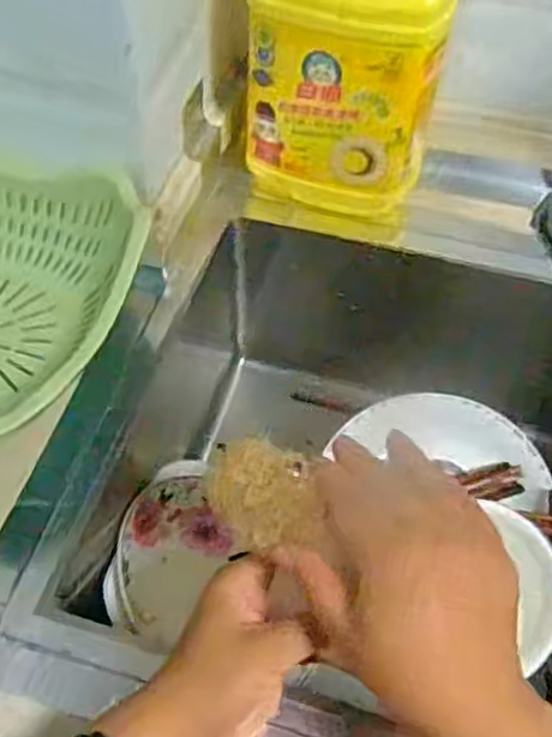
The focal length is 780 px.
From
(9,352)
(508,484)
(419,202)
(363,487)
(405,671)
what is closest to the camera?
(405,671)

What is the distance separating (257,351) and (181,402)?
0.162 meters

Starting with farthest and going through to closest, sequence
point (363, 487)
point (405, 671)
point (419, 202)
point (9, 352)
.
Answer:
point (419, 202) > point (9, 352) > point (363, 487) > point (405, 671)

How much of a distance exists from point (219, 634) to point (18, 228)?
390 millimetres

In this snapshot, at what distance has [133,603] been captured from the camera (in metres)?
0.566

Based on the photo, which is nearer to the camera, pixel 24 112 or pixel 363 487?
pixel 363 487

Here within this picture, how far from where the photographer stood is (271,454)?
403 mm

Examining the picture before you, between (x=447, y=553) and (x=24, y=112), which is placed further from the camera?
(x=24, y=112)

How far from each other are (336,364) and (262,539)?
0.439 meters

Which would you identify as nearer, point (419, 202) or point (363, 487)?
point (363, 487)

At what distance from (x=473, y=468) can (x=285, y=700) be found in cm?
29.8

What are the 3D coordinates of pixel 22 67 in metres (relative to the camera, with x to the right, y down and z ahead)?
(-0.210, -0.243, 0.662)

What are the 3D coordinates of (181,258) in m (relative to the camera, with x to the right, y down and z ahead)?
(-0.080, -0.089, 0.667)

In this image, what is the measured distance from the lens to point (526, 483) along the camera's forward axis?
647 millimetres

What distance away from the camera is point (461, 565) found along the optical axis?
1.159 ft

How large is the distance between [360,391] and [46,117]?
0.388 metres

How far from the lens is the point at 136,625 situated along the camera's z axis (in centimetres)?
55.3

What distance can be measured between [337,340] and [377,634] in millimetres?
485

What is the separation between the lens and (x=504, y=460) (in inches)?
25.97

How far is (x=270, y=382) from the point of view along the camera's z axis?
84.2 cm

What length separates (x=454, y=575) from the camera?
1.142 ft

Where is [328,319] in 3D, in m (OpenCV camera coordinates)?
(0.051, -0.045, 0.807)

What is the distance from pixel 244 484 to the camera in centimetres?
39.4
